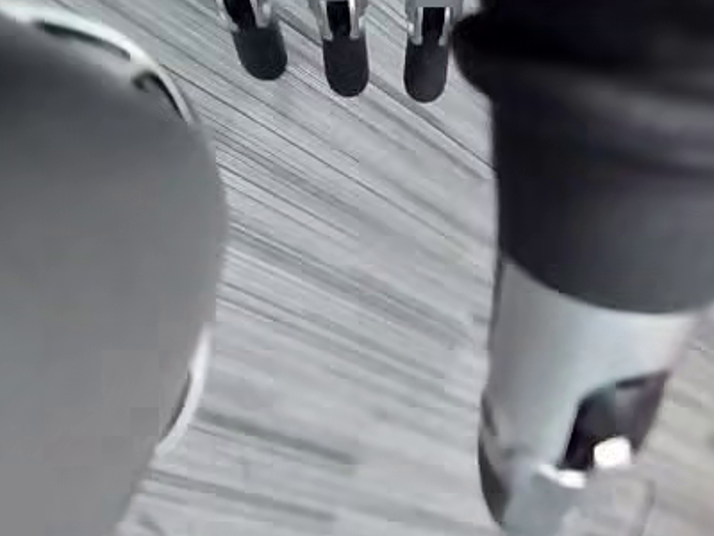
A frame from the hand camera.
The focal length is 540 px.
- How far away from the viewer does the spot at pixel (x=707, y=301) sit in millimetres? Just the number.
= 80
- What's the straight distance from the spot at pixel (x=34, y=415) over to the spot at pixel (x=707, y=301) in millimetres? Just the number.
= 104
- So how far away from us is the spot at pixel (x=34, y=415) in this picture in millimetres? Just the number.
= 86
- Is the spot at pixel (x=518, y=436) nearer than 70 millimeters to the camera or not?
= No.
